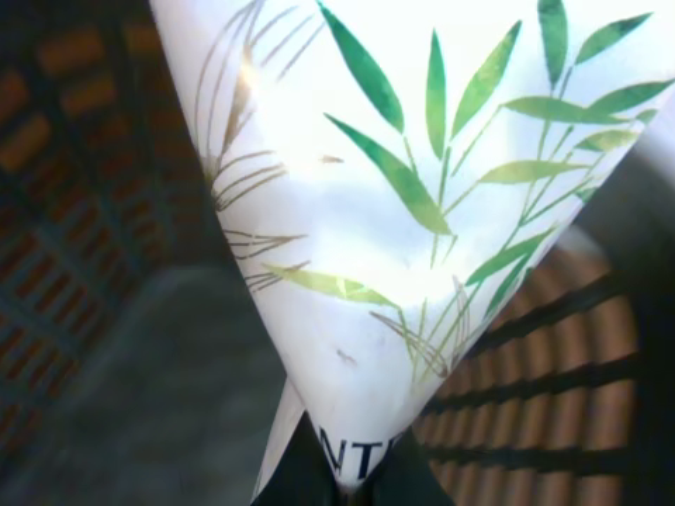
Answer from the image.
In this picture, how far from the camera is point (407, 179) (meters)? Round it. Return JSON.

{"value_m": 0.07}

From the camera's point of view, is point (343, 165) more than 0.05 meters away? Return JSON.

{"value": true}

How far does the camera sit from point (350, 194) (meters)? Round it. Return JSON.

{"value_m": 0.07}

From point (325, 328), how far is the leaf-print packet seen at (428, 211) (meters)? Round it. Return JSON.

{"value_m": 0.02}

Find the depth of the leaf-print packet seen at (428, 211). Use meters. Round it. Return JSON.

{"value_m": 0.07}

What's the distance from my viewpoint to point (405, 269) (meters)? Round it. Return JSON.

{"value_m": 0.07}

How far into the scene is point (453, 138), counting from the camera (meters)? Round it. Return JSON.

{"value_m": 0.06}

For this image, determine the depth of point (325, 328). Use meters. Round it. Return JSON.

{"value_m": 0.07}

